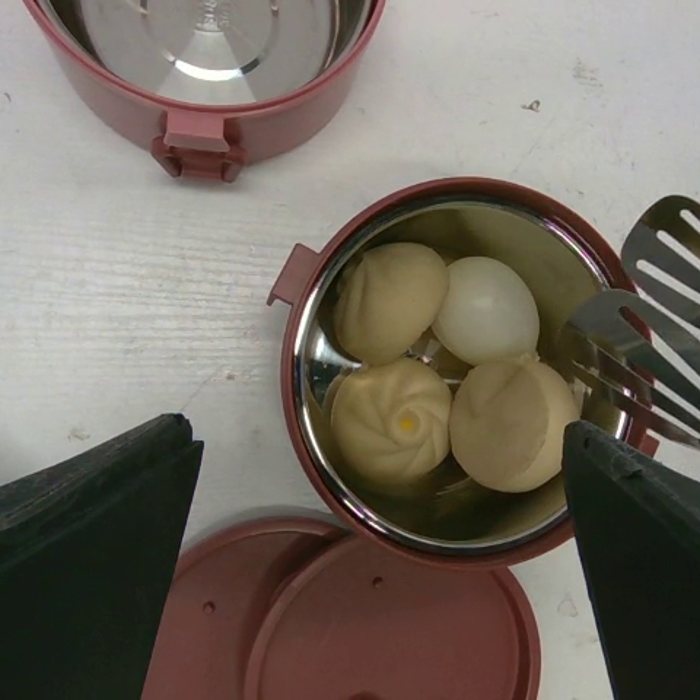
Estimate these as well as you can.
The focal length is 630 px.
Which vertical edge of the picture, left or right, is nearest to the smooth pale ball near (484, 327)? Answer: Right
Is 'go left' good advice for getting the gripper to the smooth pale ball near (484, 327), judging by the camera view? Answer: No
